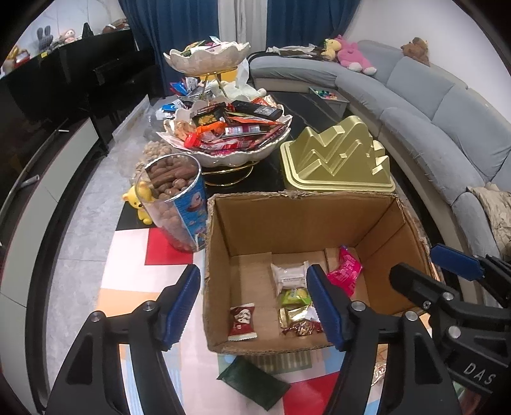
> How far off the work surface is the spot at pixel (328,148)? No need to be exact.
144 mm
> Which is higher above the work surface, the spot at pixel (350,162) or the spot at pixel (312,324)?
The spot at pixel (350,162)
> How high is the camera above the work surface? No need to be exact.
304 mm
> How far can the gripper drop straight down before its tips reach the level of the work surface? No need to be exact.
177 mm
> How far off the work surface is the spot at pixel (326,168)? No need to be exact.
123 mm
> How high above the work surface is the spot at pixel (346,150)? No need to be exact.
147 mm
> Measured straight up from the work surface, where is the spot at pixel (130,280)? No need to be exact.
0 mm
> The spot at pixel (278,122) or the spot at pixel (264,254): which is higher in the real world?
The spot at pixel (278,122)
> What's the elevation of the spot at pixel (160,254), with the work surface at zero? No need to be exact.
0 mm
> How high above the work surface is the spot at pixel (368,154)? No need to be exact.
147 mm
